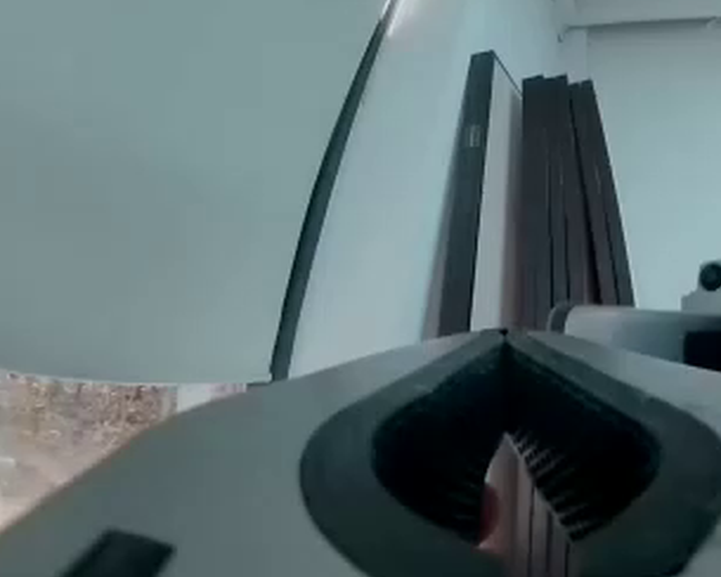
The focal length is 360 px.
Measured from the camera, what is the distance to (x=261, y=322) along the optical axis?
2.637ft

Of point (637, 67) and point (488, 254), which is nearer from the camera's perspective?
point (488, 254)

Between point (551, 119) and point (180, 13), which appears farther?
point (551, 119)

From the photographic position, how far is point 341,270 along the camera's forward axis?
766mm

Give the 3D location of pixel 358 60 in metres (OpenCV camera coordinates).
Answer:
(-0.038, -0.543, 0.775)

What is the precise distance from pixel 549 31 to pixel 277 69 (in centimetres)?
122.3

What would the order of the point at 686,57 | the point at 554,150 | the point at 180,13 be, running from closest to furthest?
1. the point at 180,13
2. the point at 554,150
3. the point at 686,57

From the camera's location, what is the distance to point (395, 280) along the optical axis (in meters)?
0.680

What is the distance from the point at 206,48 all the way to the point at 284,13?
0.192m

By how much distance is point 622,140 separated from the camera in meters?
1.189

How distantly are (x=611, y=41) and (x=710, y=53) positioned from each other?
20.98 inches

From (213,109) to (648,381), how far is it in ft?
2.305

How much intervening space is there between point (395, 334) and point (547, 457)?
0.581 meters

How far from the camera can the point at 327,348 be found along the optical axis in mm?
773

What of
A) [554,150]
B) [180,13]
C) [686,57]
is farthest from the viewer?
[686,57]

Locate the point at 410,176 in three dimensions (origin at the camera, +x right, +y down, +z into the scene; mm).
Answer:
(90, -216, 678)

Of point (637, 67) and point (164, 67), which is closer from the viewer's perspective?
point (164, 67)

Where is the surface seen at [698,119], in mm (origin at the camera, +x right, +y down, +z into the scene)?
(1444, -653, 958)

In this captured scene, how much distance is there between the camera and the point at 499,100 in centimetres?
67.4

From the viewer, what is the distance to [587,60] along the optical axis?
1.236m

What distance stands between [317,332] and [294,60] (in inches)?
22.10

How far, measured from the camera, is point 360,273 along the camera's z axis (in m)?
0.735

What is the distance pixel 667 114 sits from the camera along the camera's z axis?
1047mm
